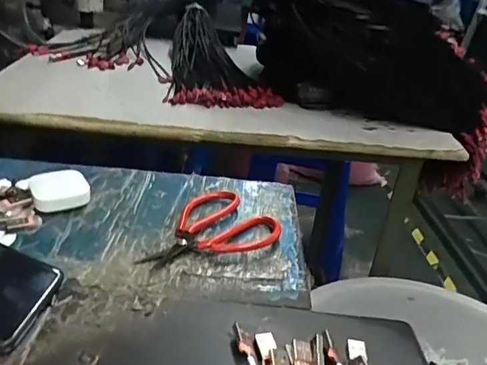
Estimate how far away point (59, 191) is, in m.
0.425
